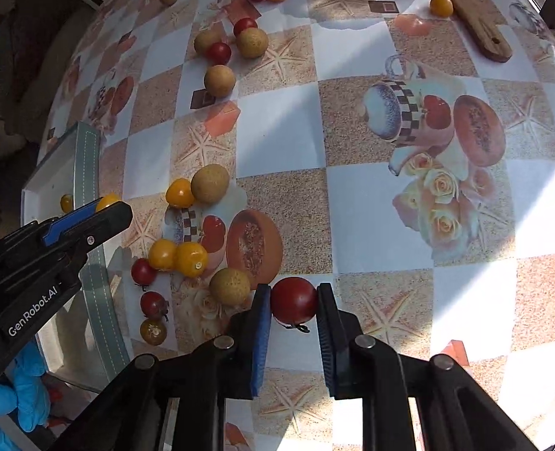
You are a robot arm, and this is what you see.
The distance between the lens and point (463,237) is 130mm.
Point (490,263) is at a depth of 121mm.
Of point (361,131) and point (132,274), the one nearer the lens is point (361,131).
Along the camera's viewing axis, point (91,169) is 228mm out.
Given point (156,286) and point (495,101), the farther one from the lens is point (156,286).
